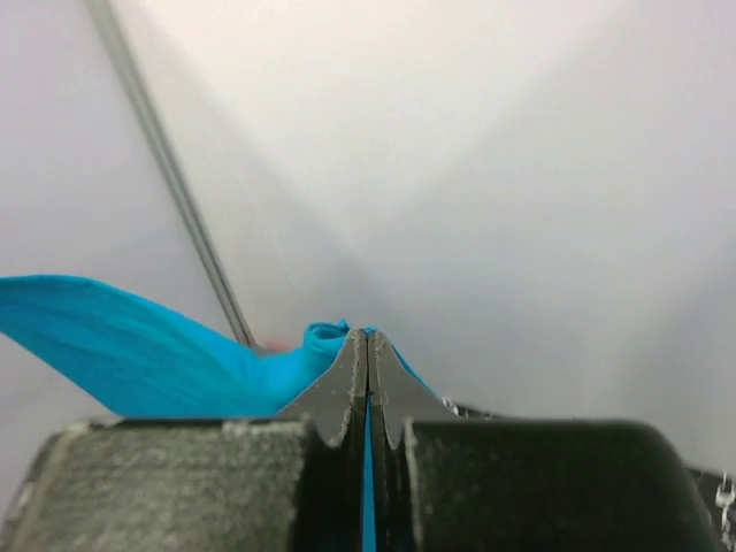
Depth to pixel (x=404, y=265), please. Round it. 76 cm.
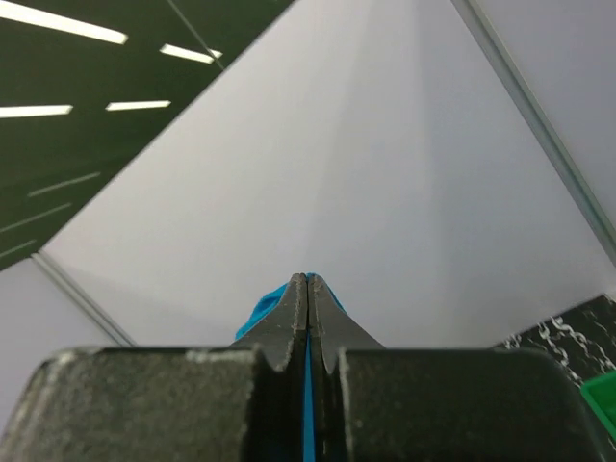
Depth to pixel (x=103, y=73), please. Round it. 261 cm.
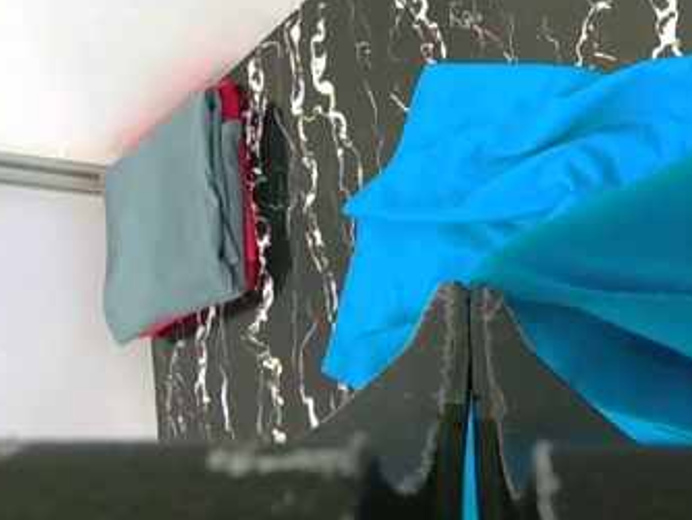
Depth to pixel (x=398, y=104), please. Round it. 68 cm.
